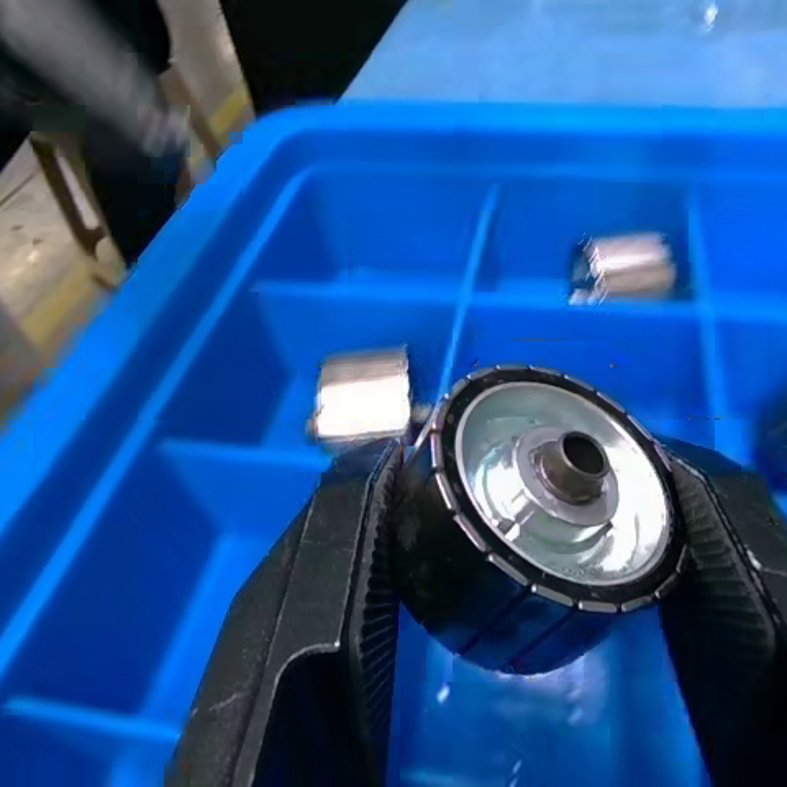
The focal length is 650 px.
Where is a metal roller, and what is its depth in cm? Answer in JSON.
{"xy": [538, 532], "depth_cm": 7.4}
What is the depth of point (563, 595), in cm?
6.9
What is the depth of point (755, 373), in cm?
14.7
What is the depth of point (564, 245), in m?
0.180
